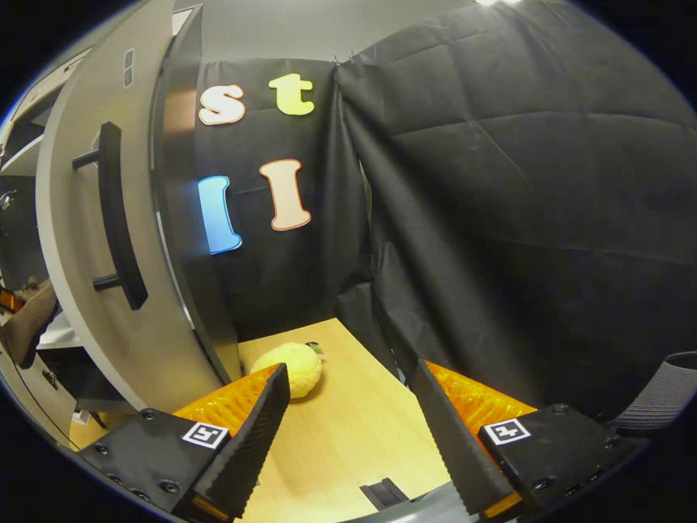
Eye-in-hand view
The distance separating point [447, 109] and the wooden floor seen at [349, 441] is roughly 97.5 centimetres.
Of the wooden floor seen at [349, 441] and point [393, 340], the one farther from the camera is point [393, 340].
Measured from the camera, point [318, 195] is 101.8 centimetres away.
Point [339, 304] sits 111.0 centimetres from the camera.
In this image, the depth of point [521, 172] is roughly 46.7 centimetres.
